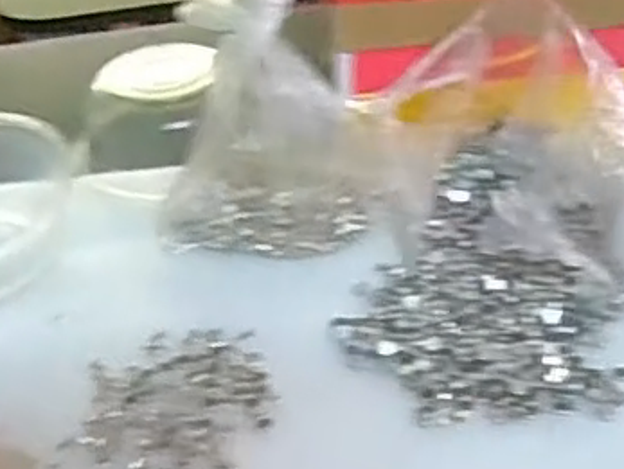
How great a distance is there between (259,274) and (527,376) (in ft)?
0.45

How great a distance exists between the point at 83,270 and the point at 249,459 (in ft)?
0.48

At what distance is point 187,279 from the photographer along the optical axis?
515 mm

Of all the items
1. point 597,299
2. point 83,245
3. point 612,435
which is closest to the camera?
point 612,435

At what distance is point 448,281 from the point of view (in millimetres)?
492

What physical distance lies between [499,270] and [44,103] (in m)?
0.40

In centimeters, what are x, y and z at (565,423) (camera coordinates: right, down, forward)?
(10.3, 7.7, 43.8)

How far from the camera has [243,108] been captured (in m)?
0.50

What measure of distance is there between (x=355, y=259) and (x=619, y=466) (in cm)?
15.7

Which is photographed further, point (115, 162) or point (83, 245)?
point (115, 162)

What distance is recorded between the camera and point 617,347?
46.5 centimetres

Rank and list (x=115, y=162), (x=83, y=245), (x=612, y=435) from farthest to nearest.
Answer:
(x=115, y=162) > (x=83, y=245) > (x=612, y=435)

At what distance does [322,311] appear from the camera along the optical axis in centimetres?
49.3

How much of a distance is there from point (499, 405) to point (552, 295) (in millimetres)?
65

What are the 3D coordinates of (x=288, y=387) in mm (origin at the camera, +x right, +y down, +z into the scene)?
(-10, 66, 459)

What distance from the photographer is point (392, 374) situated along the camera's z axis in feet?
1.51

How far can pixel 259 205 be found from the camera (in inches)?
21.07

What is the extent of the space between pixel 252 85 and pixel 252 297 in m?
0.10

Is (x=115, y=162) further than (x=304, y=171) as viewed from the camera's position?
Yes

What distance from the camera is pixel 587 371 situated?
1.497ft

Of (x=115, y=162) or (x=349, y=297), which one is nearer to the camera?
(x=349, y=297)

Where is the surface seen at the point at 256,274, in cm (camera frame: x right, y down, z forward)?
(-2.7, 1.9, 51.5)

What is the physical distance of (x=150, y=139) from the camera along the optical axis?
0.60 m
